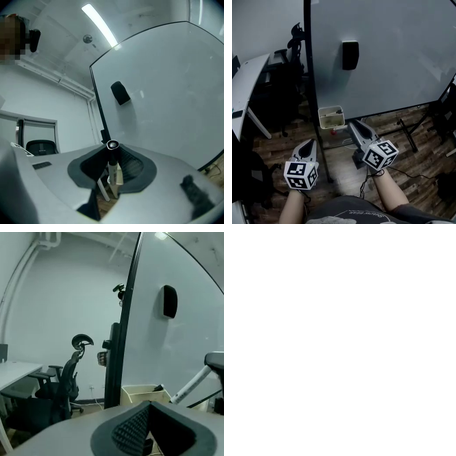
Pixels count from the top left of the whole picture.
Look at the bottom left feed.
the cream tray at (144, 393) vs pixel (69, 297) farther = pixel (69, 297)
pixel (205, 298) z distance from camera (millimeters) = 408
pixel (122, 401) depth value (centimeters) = 24.8
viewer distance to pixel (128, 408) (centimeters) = 8.6
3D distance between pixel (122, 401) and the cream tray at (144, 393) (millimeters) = 61
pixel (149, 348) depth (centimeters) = 29.8
